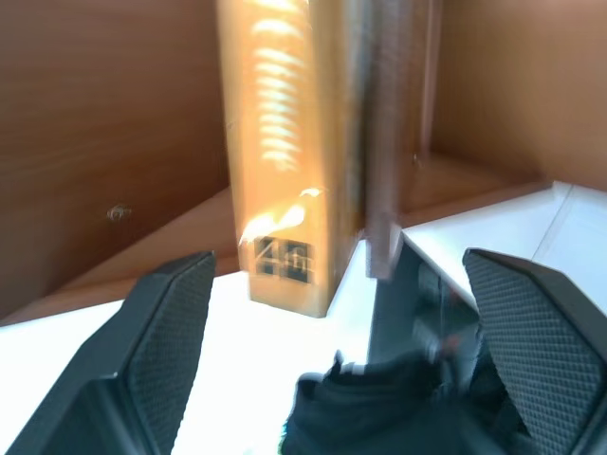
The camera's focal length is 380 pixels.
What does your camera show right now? A blurry view of a yellow-orange book-like object and other upright items by brown wooden panels and a white surface, with dark gripper fingers at the edges.
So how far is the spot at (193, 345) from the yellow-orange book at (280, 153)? ~4.9 cm.
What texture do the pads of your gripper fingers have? A fine grid-like texture
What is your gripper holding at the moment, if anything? Nothing, as far as can be seen
